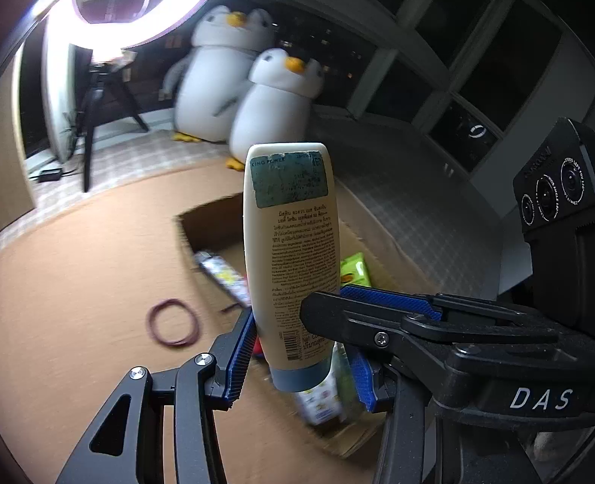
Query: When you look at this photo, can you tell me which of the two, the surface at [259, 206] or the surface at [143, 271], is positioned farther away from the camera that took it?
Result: surface at [143, 271]
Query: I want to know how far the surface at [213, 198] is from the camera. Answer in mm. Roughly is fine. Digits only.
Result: 300
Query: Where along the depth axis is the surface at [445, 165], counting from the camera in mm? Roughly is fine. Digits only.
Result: 921
